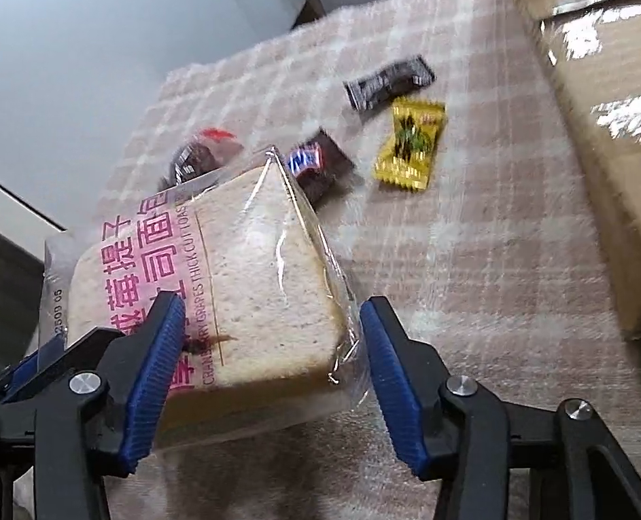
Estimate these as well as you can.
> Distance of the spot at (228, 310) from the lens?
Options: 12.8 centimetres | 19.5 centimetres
12.8 centimetres
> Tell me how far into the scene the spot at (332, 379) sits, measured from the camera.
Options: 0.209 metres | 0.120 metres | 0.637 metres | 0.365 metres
0.120 metres
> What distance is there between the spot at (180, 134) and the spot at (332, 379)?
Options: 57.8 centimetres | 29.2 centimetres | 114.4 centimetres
29.2 centimetres
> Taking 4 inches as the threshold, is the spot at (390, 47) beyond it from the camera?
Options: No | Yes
Yes
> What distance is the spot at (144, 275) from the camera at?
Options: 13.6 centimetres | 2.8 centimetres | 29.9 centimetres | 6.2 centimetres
13.6 centimetres
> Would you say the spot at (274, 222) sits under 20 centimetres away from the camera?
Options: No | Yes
Yes
